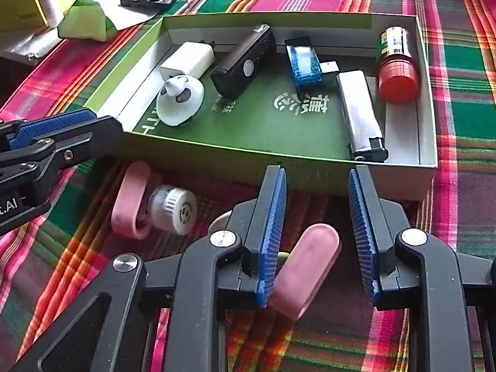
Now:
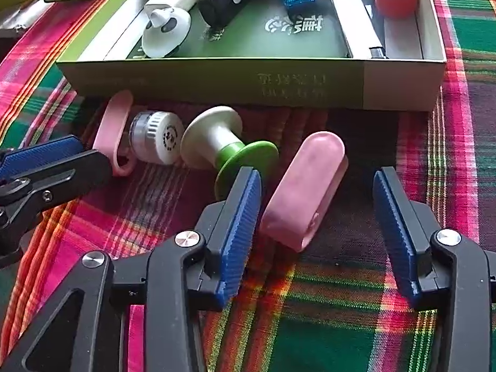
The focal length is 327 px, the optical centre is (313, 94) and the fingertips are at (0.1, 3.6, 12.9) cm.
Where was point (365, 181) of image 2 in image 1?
[354, 265]
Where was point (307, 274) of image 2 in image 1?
[301, 339]
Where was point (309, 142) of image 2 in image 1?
[308, 233]
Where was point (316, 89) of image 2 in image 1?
[318, 181]
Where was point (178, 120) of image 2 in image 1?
[193, 198]
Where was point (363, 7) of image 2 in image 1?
[367, 90]
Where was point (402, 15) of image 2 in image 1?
[403, 102]
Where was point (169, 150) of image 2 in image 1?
[183, 223]
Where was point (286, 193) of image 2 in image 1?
[287, 275]
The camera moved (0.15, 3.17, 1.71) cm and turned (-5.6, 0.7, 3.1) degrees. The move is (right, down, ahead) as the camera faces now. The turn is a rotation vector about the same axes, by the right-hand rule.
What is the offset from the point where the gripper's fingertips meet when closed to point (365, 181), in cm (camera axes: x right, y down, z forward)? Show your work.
Same point in image 1: (354, 265)
Lens distortion: too large to triangulate
Depth ≈ 14.2 cm
Right of the camera = (x - centre x) * depth / focal length = (365 - 313) * 14.2 / 327 = 2.3 cm
Down from the camera = (y - centre y) * depth / focal length = (181 - 94) * 14.2 / 327 = 3.8 cm
Offset = (right, down, depth) - fingertips = (2.3, 3.8, 14.2) - (0.1, 3.6, 12.9) = (2.2, 0.2, 1.3) cm
Would closing now pinch that exact spot? maybe
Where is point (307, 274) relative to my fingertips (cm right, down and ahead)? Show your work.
Same point in image 1: (301, 339)
Lens distortion: too large to triangulate
Depth ≈ 11.6 cm
Right of the camera ≈ -0.2 cm
Down from the camera ≈ 7.2 cm
Offset = (right, down, depth) - fingertips = (-0.2, 7.2, 11.6) - (0.1, 3.6, 12.9) = (-0.3, 3.6, -1.3) cm
Would closing now pinch that exact spot? no
